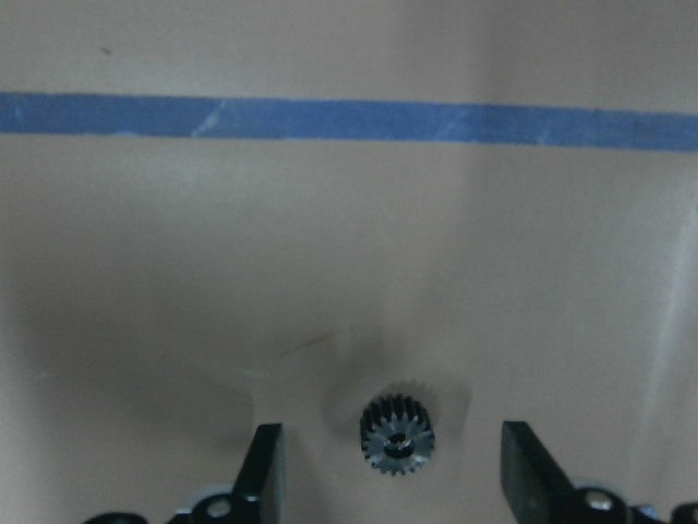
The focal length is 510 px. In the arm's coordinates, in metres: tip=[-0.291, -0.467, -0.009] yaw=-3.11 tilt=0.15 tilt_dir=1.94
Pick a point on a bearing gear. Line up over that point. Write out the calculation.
Bearing gear: pixel (396, 426)
Where the gripper would land: (391, 445)
Offset right in the image ≈ 0.000 m
Offset up in the image ≈ 0.013 m
Image right, in the arm's axes = (cos(yaw), sin(yaw)) = (cos(-3.11), sin(-3.11)) = (-1.000, -0.032)
Image up, in the arm's axes = (-sin(yaw), cos(yaw)) = (0.032, -1.000)
Move = offset right * image right + offset up * image up = 0.000 * (-1.000, -0.032) + 0.013 * (0.032, -1.000) = (0.000, -0.013) m
Target = tip + move = (-0.291, -0.467) + (0.000, -0.013) = (-0.291, -0.480) m
Distance to move = sqrt(0.000^2 + (-0.013)^2) = 0.013 m
Lined up already (within 0.02 m)? 0.013 < 0.02, so yes
